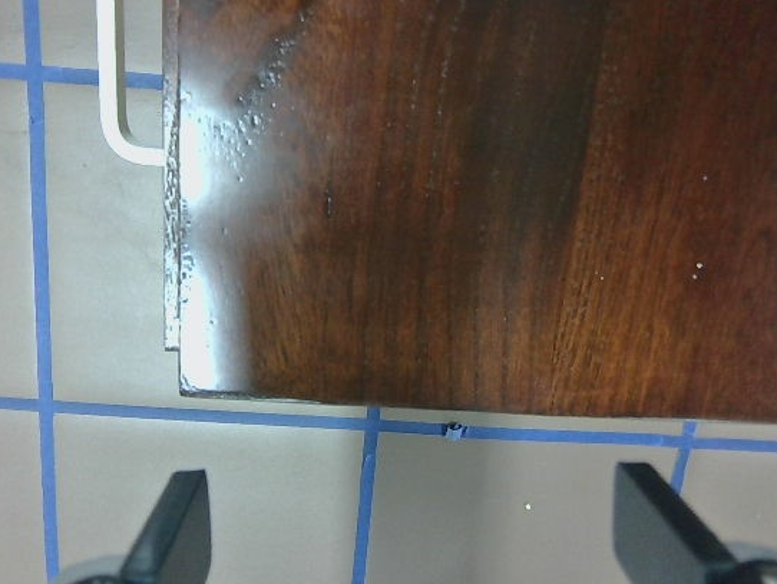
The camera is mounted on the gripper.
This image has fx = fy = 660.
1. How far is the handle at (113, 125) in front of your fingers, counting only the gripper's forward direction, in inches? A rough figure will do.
5 inches
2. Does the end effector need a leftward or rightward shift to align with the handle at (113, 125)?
left
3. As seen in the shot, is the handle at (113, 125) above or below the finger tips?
above
